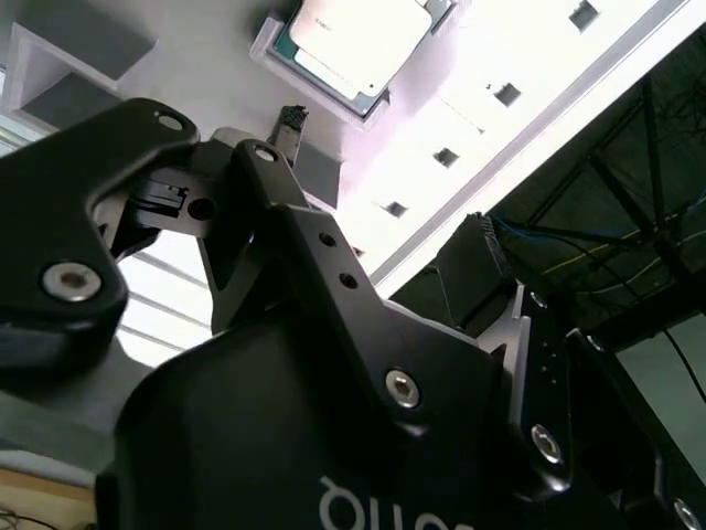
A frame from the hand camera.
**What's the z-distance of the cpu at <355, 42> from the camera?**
164 mm.

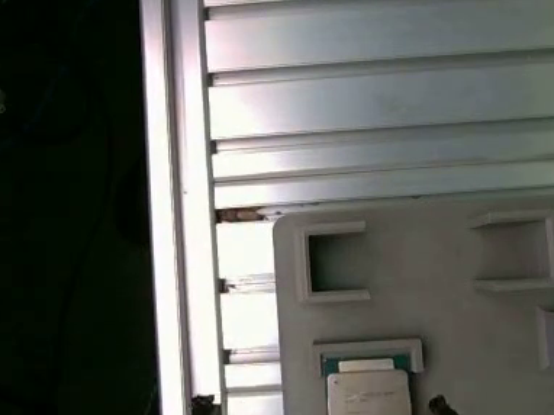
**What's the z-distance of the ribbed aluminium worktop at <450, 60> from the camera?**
331 mm.

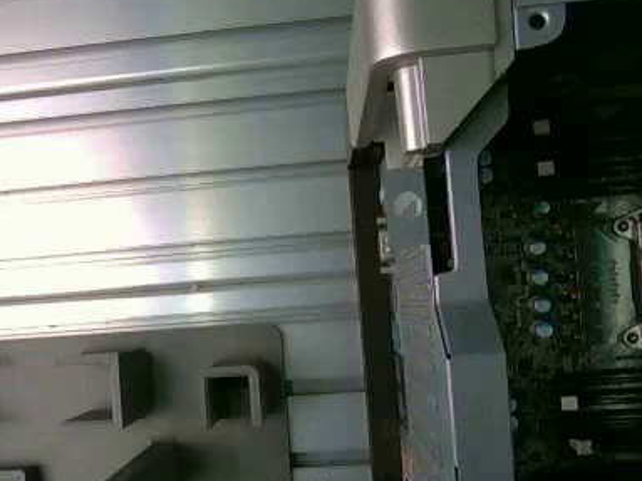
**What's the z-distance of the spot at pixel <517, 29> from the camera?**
205 mm.

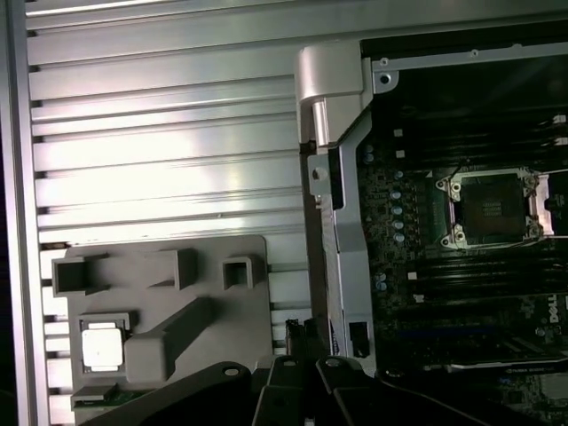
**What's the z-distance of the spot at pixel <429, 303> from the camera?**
336 mm.

